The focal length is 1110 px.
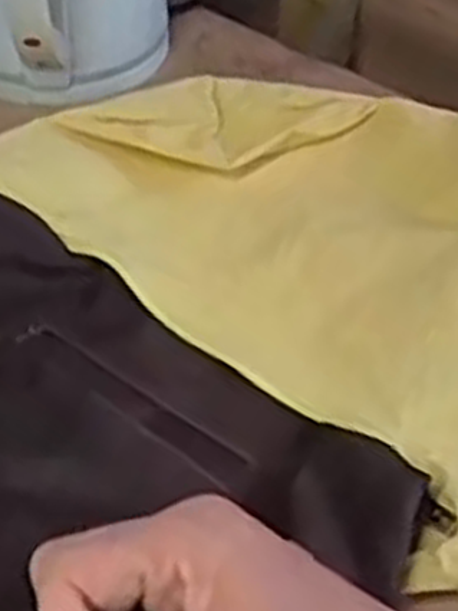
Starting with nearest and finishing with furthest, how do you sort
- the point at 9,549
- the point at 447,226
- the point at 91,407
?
the point at 9,549
the point at 91,407
the point at 447,226

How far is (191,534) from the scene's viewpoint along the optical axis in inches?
11.52

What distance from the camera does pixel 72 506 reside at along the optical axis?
0.474 m

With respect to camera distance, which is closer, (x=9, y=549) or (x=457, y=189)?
(x=9, y=549)

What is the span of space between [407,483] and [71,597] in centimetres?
20.0

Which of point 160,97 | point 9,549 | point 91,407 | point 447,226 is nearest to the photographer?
point 9,549

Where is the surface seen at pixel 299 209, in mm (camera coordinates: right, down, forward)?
(39, -54, 624)

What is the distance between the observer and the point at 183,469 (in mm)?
483

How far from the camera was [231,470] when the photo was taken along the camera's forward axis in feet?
1.585

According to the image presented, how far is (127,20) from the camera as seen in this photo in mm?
726

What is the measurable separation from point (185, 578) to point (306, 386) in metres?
0.252

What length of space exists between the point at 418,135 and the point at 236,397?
22.3 cm

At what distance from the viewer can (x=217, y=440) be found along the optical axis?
0.500 meters

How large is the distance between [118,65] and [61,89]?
0.138ft

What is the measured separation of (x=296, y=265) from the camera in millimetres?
594

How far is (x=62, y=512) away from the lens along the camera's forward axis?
1.550 ft

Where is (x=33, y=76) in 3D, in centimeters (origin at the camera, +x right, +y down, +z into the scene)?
(-13.0, -15.2, 72.4)

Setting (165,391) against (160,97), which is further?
(160,97)

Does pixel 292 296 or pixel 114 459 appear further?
pixel 292 296

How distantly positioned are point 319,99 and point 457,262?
0.506 feet

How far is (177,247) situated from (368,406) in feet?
0.482

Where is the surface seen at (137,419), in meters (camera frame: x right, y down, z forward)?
(-0.042, 0.051, 0.505)

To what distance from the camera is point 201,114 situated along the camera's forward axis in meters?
0.687
